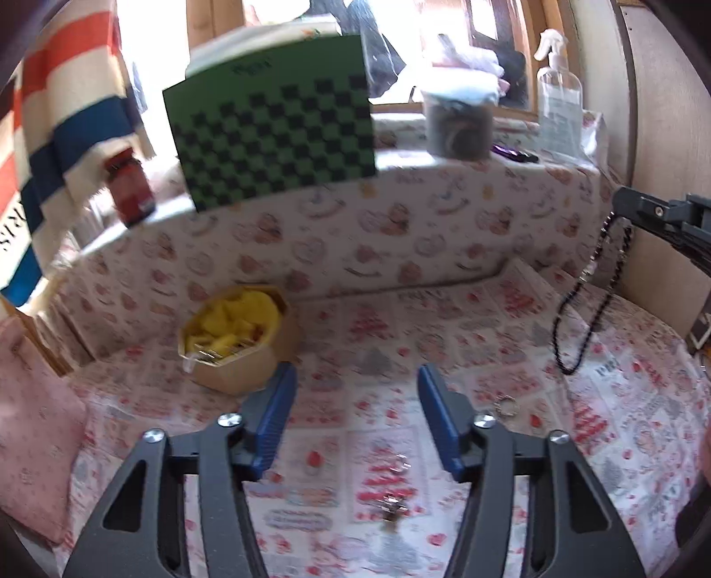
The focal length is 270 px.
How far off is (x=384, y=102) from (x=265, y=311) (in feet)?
1.109

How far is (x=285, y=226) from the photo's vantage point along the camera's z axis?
268 millimetres

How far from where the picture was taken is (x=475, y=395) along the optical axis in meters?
0.199

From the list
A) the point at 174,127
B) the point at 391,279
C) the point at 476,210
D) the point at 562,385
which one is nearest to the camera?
the point at 174,127

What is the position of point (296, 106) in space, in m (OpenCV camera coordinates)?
(-0.045, -0.149, 0.172)

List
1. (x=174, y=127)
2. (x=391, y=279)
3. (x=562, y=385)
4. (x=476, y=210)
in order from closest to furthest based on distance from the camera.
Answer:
(x=174, y=127)
(x=562, y=385)
(x=476, y=210)
(x=391, y=279)

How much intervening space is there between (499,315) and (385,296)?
13.5cm

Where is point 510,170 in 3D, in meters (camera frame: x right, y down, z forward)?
(0.172, -0.140, 0.240)

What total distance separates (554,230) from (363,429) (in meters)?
0.342

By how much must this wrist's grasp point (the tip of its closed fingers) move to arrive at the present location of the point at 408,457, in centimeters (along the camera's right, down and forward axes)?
(4.0, 8.1, 4.0)

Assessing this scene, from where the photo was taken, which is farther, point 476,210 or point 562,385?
point 476,210

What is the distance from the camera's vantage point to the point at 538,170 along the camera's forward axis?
0.240 metres

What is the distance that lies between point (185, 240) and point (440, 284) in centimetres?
31.0

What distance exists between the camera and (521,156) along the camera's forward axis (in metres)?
0.250

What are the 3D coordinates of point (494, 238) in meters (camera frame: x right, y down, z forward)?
(0.171, -0.070, 0.294)

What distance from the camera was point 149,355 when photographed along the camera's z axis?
295mm

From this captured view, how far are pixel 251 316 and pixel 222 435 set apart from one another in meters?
0.234

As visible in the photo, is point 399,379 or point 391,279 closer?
point 399,379

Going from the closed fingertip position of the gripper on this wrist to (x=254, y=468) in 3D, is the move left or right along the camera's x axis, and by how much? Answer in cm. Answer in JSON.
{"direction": "left", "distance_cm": 2.7}

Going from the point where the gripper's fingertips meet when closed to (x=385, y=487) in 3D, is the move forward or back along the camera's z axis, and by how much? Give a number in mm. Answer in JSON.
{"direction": "forward", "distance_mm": 24}

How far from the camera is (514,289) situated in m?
0.289

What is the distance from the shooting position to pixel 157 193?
12.10 inches

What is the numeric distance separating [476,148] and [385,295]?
0.665 ft

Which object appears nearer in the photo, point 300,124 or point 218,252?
point 300,124

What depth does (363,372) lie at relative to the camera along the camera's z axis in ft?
0.772

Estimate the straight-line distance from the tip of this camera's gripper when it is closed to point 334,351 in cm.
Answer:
13.0

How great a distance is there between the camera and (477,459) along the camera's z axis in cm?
6.1
